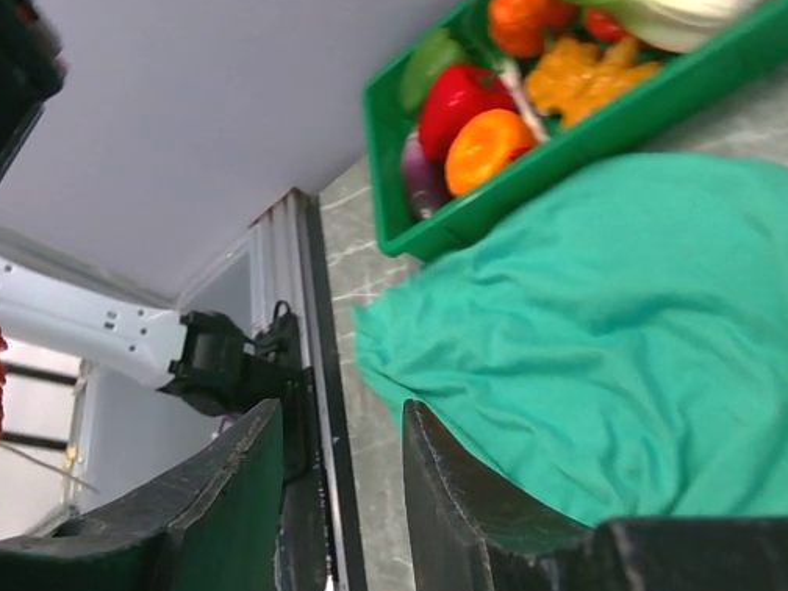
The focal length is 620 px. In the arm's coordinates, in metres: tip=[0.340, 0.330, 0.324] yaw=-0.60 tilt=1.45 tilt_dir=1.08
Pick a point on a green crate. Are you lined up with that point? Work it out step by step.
Green crate: pixel (632, 102)
Spot straight below the gripper: (705, 574)
Offset right in the picture ≈ 0.046 m, ignoring height (the point only appears left of the landing spot because of the viewpoint)
Offset up in the picture ≈ 0.301 m
Picture right, in the arm's axes = (cos(yaw), sin(yaw)) = (cos(-0.60), sin(-0.60)) = (0.825, -0.565)
Picture up, in the arm's axes = (-sin(yaw), cos(yaw)) = (0.565, 0.825)
Move = offset right · picture right + offset up · picture up = 0.046 · (0.825, -0.565) + 0.301 · (0.565, 0.825) = (0.208, 0.222) m
Target = tip + move = (0.340, 0.330) + (0.208, 0.222) = (0.548, 0.552) m
Distance to move = √(0.208² + 0.222²) = 0.304 m
Lined up (within 0.02 m)? 0.304 ≥ 0.02, so no
